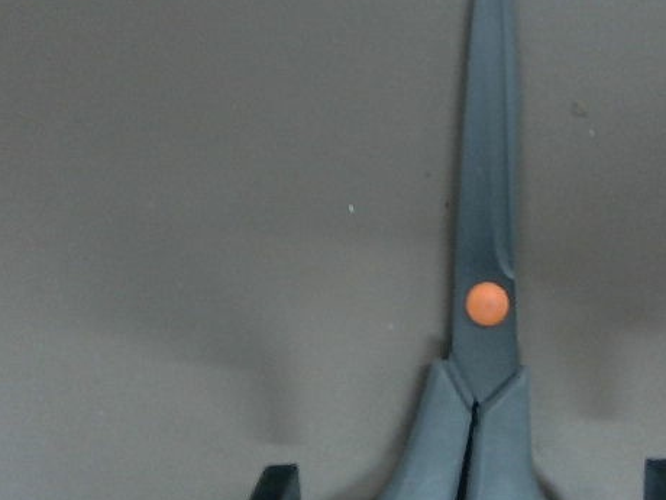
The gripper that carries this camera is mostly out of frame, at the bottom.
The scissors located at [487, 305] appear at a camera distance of 6.2 inches.
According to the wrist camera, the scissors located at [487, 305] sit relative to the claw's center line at 1.7 inches up.
